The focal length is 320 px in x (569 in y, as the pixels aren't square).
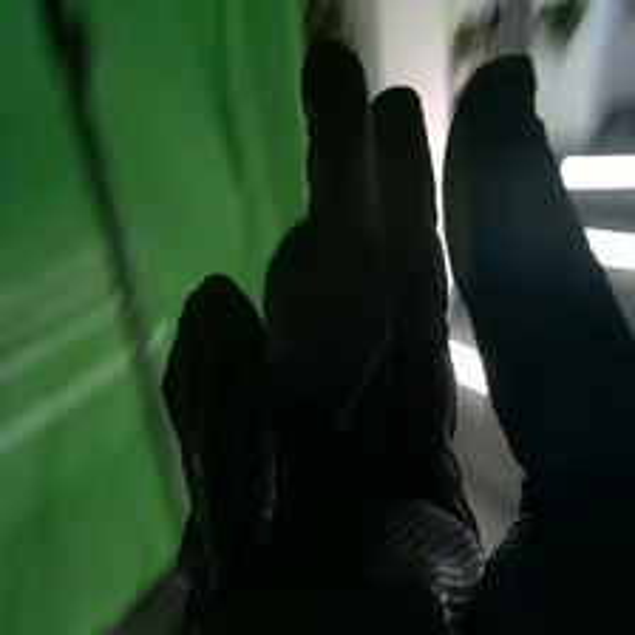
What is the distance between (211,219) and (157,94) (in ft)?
0.99

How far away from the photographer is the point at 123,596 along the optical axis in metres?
1.21

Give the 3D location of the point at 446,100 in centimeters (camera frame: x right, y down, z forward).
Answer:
(117.2, -112.4, 296.7)

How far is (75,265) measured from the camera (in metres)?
1.02

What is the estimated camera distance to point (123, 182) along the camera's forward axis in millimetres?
1073

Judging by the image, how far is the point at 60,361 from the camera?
1.02 m

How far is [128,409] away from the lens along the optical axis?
116.5 cm

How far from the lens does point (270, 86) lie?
132.5 cm

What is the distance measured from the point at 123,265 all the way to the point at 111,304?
86 mm

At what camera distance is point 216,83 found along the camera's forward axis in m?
1.23

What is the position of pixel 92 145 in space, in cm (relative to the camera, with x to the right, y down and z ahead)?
(-72.5, -30.2, 100.7)

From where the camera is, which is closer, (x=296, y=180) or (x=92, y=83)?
(x=92, y=83)

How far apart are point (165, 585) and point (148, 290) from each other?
0.70 m

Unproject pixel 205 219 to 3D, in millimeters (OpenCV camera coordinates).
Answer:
(-451, -211, 1252)

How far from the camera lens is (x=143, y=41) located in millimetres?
1074

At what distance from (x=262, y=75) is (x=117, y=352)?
0.81 metres

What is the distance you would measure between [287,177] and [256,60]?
0.29 meters

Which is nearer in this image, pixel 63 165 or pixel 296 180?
pixel 63 165

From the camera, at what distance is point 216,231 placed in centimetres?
128.2

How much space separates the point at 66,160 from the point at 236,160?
55.1 centimetres
